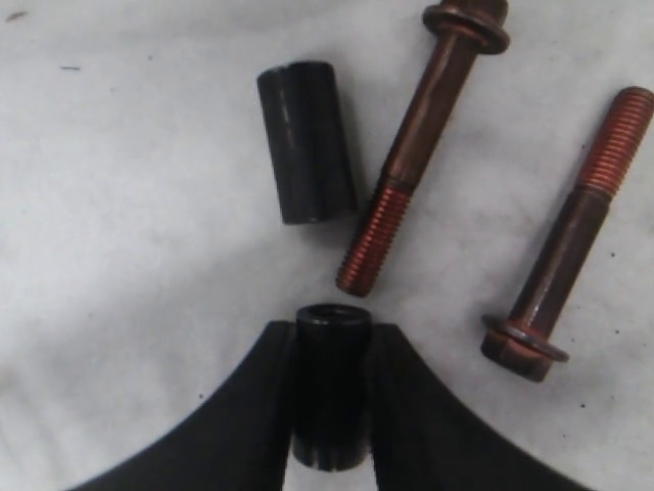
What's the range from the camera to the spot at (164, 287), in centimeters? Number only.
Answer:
12.2
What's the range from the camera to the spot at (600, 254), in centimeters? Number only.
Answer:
12.8
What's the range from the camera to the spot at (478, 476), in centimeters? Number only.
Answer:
6.2
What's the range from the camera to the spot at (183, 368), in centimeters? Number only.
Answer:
12.3
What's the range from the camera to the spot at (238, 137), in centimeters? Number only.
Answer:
12.0
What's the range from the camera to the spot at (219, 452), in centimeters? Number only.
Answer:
6.6
